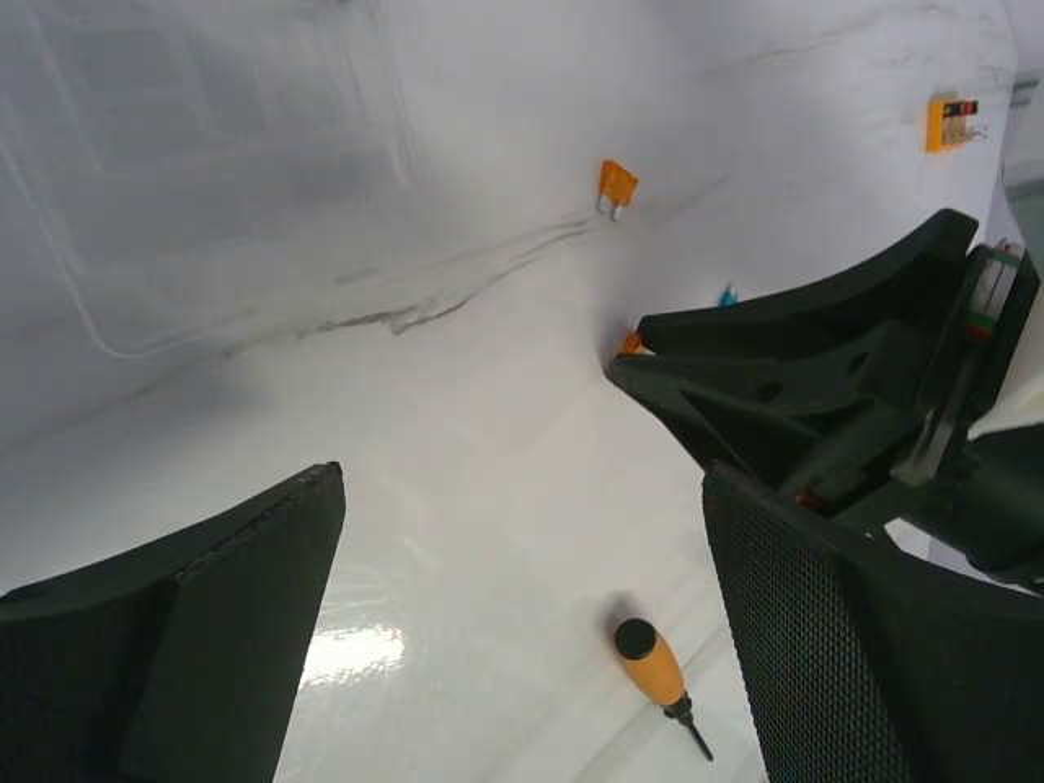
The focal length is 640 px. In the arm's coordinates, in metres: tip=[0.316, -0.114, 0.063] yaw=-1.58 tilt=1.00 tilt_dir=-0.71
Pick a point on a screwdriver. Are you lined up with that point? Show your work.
Screwdriver: pixel (650, 664)
Spot straight below the gripper: (367, 431)
Error right in the picture: about 0.117 m
Error up in the picture: about -0.120 m
Picture right, in the arm's axes = (cos(yaw), sin(yaw)) = (cos(-1.58), sin(-1.58)) = (-0.009, -1.000)
Picture up, in the arm's axes = (-sin(yaw), cos(yaw)) = (1.000, -0.009)
Move = error right * picture right + error up * picture up = 0.117 * (-0.009, -1.000) + (-0.120) * (1.000, -0.009) = (-0.121, -0.116) m
New position = tip + move = (0.316, -0.114) + (-0.121, -0.116) = (0.195, -0.230) m
Length of the move = sqrt((-0.121)^2 + (-0.116)^2) = 0.168 m
Lined up (within 0.02 m)? 0.168 >= 0.02, so no
